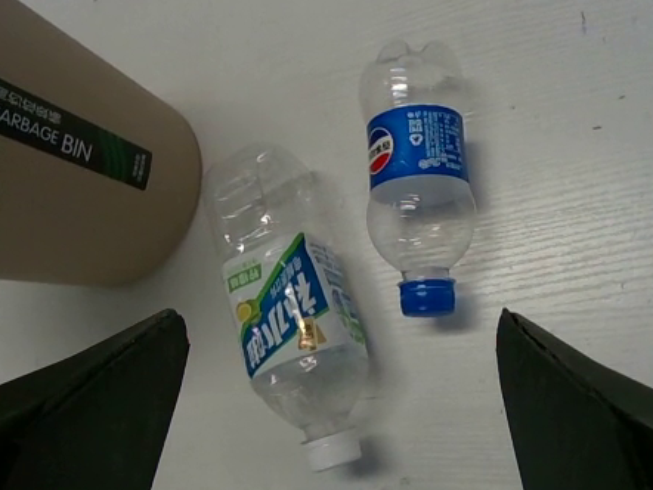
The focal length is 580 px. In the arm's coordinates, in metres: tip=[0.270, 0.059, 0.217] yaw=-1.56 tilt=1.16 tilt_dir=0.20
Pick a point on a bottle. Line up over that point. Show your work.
Bottle: at (412, 92)
Going straight down, the gripper lands at: (499, 364)
Gap right in the image ≈ -0.029 m
Gap up in the image ≈ 0.147 m
Image right, in the arm's axes = (cos(yaw), sin(yaw)) = (cos(-1.56), sin(-1.56)) = (0.011, -1.000)
Image up, in the arm's axes = (-sin(yaw), cos(yaw)) = (1.000, 0.011)
Move = gap right × image right + gap up × image up = -0.029 × (0.011, -1.000) + 0.147 × (1.000, 0.011) = (0.147, 0.031) m
New position = tip + move = (0.270, 0.059) + (0.147, 0.031) = (0.417, 0.090) m
Distance to move = √(0.147² + 0.031²) = 0.150 m
Lined up already (within 0.02 m)? 0.150 ≥ 0.02, so no
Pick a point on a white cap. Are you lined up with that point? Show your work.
White cap: at (340, 449)
Going straight down, the gripper lands at: (499, 364)
Gap right in the image ≈ -0.080 m
Gap up in the image ≈ -0.047 m
Image right, in the arm's axes = (cos(yaw), sin(yaw)) = (cos(-1.56), sin(-1.56)) = (0.011, -1.000)
Image up, in the arm's axes = (-sin(yaw), cos(yaw)) = (1.000, 0.011)
Move = gap right × image right + gap up × image up = -0.080 × (0.011, -1.000) + (-0.047) × (1.000, 0.011) = (-0.048, 0.079) m
New position = tip + move = (0.270, 0.059) + (-0.048, 0.079) = (0.222, 0.138) m
Distance to move = √((-0.048)² + 0.079²) = 0.092 m
Lined up (within 0.02 m)? 0.092 ≥ 0.02, so no
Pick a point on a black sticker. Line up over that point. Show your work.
Black sticker: at (8, 111)
Going straight down, the gripper lands at: (499, 364)
Gap right in the image ≈ -0.209 m
Gap up in the image ≈ 0.121 m
Image right, in the arm's axes = (cos(yaw), sin(yaw)) = (cos(-1.56), sin(-1.56)) = (0.011, -1.000)
Image up, in the arm's axes = (-sin(yaw), cos(yaw)) = (1.000, 0.011)
Move = gap right × image right + gap up × image up = -0.209 × (0.011, -1.000) + 0.121 × (1.000, 0.011) = (0.119, 0.210) m
New position = tip + move = (0.270, 0.059) + (0.119, 0.210) = (0.389, 0.269) m
Distance to move = √(0.119² + 0.210²) = 0.241 m
Lined up already (within 0.02 m)? 0.241 ≥ 0.02, so no
